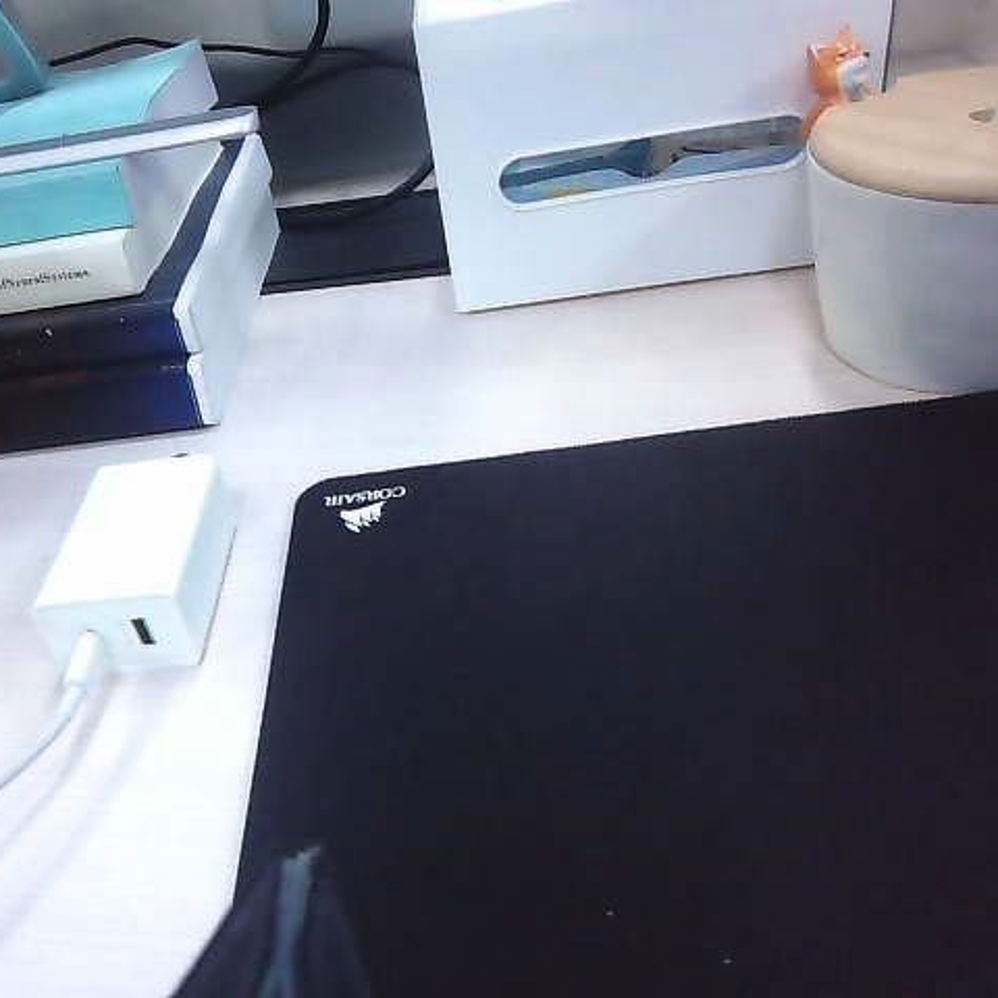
Question: With x increasing rightward, is the step dx from the image centre to the charger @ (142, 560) positive?
Answer: no

Question: Hand placement for shoving the charger toward the gripper: right or left side of it, from the camera's view?
Answer: left

